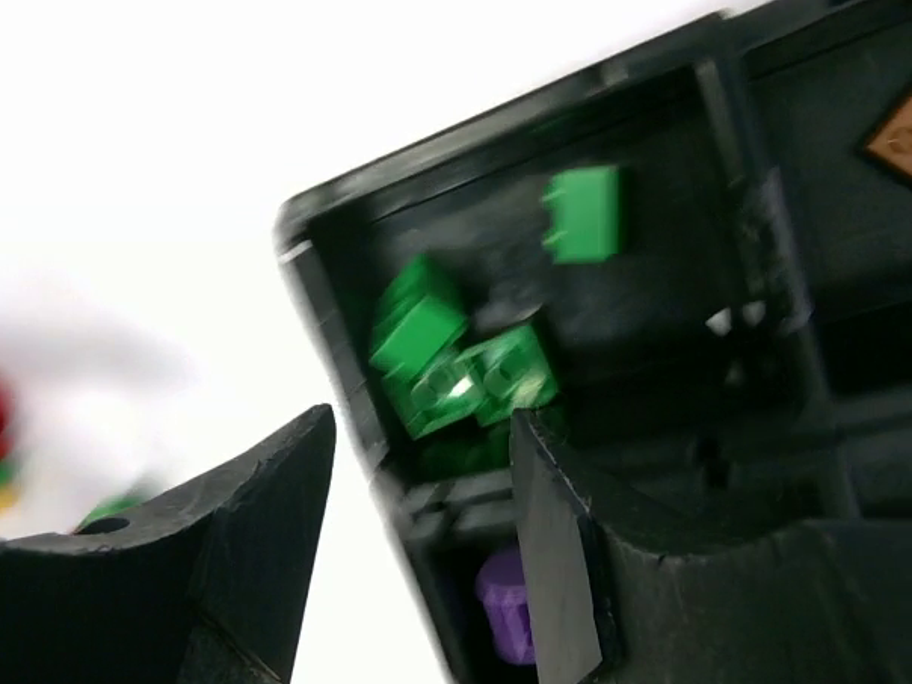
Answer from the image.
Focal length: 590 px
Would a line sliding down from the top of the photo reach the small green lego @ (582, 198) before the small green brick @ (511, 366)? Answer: yes
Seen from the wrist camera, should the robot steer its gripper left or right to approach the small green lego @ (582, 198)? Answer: right
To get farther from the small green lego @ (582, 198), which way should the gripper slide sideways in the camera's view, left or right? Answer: left
